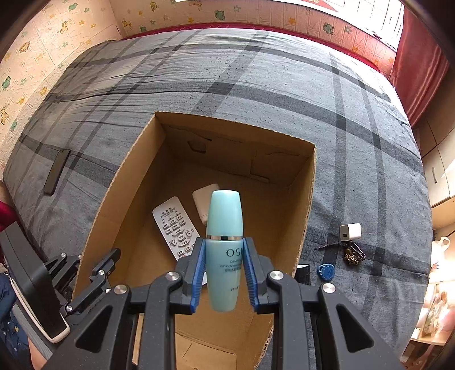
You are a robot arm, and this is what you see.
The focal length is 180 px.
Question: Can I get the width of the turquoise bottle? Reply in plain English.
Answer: Something like 24 mm.

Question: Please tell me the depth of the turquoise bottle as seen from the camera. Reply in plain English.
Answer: It's about 110 mm away.

